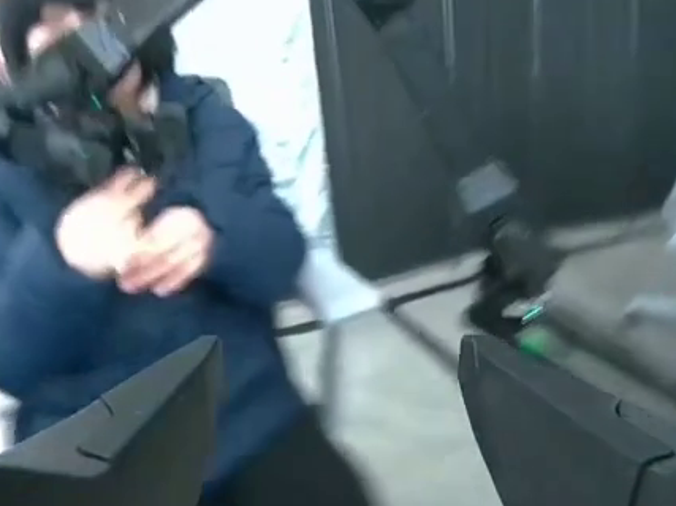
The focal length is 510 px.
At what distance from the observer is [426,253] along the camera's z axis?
8.516 feet

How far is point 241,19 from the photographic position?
6.583 ft

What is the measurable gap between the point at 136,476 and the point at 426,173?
95.60 inches

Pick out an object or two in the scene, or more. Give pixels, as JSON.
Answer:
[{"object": "dark blue jacket", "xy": [116, 342]}]

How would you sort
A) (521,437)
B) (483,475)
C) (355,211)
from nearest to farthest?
(521,437)
(483,475)
(355,211)

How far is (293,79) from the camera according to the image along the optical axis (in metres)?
2.18

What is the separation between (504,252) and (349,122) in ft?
6.07

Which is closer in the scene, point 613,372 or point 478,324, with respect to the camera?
point 613,372

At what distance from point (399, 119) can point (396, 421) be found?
1.33 m

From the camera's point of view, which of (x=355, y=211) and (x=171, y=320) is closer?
(x=171, y=320)

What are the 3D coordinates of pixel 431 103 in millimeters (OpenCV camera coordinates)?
(90, -145, 510)

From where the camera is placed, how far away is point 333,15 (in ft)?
6.65

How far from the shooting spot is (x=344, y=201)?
2.37m

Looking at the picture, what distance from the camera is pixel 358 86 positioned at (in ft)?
7.12

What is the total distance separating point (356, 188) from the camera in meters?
2.36

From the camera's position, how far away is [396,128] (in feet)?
7.51

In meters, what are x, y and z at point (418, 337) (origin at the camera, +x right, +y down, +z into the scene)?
(0.300, 0.319, 1.956)

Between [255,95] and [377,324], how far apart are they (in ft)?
3.55
